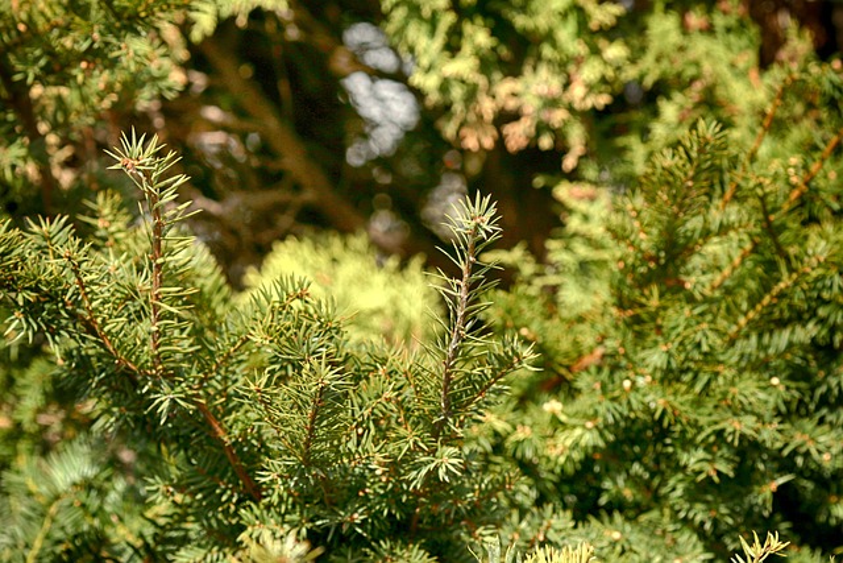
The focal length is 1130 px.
Is the spruce sprig seen at (465, 318)'s width under 4.1 cm? Return a boolean.
Answer:
False
What depth does the camera see the brown twig seen at (759, 137) at? Give it in cm. Tell me briefly.
Answer:
I'd estimate 88.2 cm.
How far away from the viewer does the thin brown branch seen at (457, 332) sit? Give it in cm. Tell me briefly.
Answer:
Estimated at 62.5 cm.
What is the depth value of the conifer branch seen at (465, 292)? Give it in cm. Tell me briefly.
Answer:
Close to 61.4 cm.
